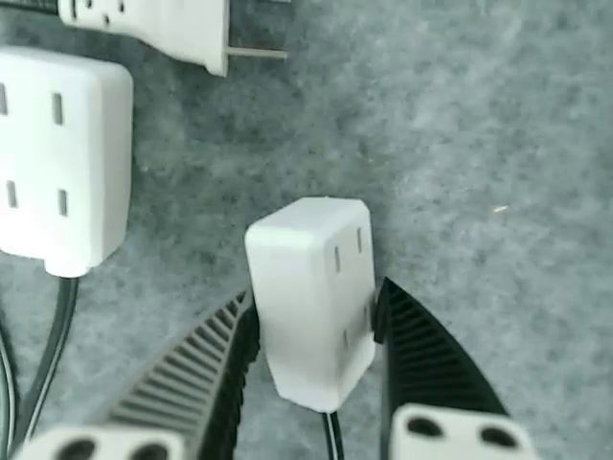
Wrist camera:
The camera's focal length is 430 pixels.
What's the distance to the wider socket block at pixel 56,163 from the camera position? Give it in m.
0.104 m

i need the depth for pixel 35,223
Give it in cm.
10.7 cm

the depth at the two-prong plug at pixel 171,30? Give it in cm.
10.2 cm

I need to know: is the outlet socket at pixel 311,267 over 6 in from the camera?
no

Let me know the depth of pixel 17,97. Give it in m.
0.099 m

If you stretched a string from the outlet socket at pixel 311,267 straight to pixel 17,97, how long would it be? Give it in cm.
7.7 cm

